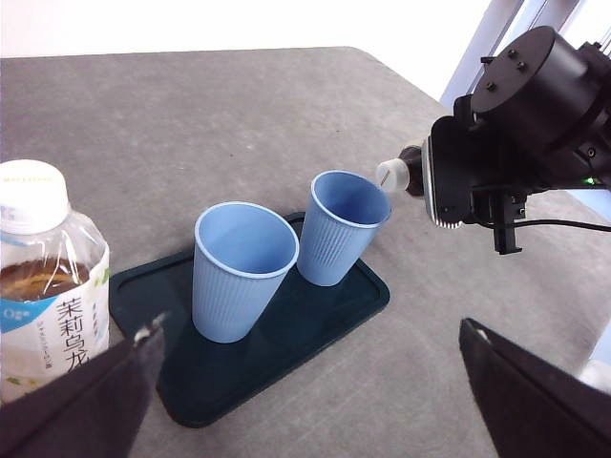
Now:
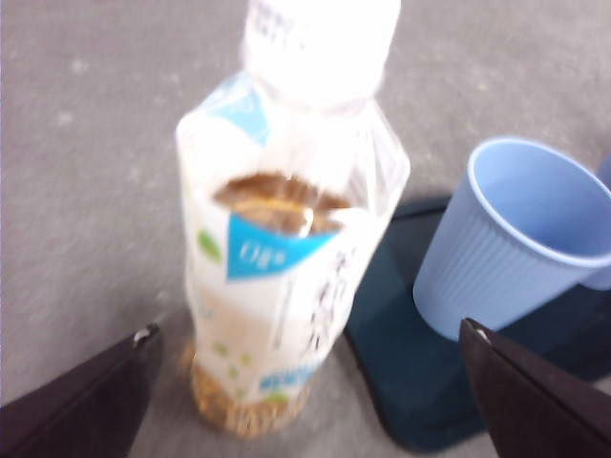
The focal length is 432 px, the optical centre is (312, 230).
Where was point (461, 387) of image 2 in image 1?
[230, 377]
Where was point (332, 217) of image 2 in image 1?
[55, 285]
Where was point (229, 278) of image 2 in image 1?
[4, 329]
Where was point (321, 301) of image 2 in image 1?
[67, 332]
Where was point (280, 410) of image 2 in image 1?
hidden
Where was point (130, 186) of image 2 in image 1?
out of view
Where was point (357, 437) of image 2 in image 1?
[152, 431]
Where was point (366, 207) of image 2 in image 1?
[77, 276]
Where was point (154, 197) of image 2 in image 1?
out of view
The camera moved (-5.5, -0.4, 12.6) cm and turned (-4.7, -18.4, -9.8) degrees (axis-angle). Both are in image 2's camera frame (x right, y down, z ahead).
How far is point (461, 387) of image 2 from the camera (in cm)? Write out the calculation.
In image 1: (230, 377)
Lens distortion: small
Without the rotation = (230, 377) rotated by (4.7, 18.4, 9.8) degrees = (350, 333)
Parallax in x = 350 - 461 = -111 px
Pixels from centre = 350 - 312 = 38 px
Depth = (focal length × move right - pixels from centre × move ahead) / parallax = (432 × (-5.5) - 38 × 12.6) / (-111) = (-2376 - 478.8) / (-111) = -2854.8 / (-111) = 25.7 cm
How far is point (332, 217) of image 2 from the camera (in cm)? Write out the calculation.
In image 1: (55, 285)
Lens distortion: small
Without the rotation = (55, 285) rotated by (4.7, 18.4, 9.8) degrees = (216, 217)
Parallax in x = 216 - 332 = -116 px
Pixels from centre = 216 - 312 = -96 px
Depth = (focal length × move right - pixels from centre × move ahead) / parallax = (432 × (-5.5) - (-96) × 12.6) / (-116) = (-2376 - (-1209.6)) / (-116) = -1166.4 / (-116) = 10.1 cm
